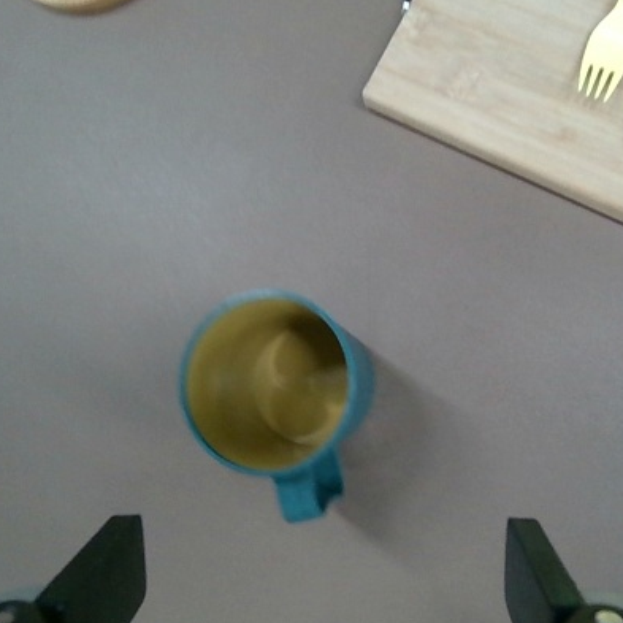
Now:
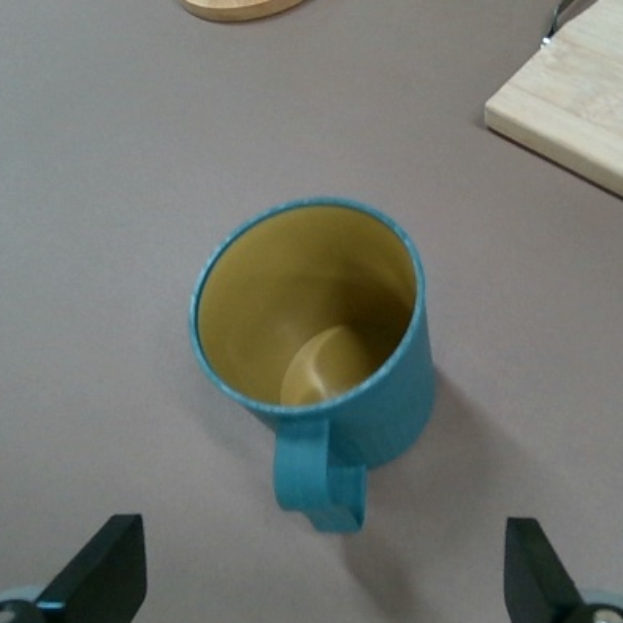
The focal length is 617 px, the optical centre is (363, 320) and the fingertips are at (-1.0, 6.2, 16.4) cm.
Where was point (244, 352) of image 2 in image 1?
[223, 401]
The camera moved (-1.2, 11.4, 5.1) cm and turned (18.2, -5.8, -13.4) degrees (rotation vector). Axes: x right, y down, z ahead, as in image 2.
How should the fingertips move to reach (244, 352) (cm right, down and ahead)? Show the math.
Same point in image 1: (223, 401)
Lens distortion: small
Without the rotation = (223, 401) rotated by (-18.2, 5.8, 13.4) degrees = (238, 579)
Disparity in y = 579 - 352 = 227 px
Pixels from centre = 579 - 320 = 259 px
Depth = (focal length * move down - pixels from centre * move ahead) / disparity = (617 * 11.4 - 259 * 5.1) / 227 = (7033.8 - 1320.9) / 227 = 5712.9 / 227 = 25.2 cm
Right of the camera = (x - centre x) * depth / focal length = (244 - 363) * 25.2 / 617 = -4.9 cm
Down from the camera = (y - centre y) * depth / focal length = (352 - 320) * 25.2 / 617 = 1.3 cm
From the fingertips = (right, down, depth) - fingertips = (-4.9, 1.3, 25.2) - (-1.0, 6.2, 16.4) = (-3.9, -4.9, 8.8) cm
Would closing now pinch that exact spot? no
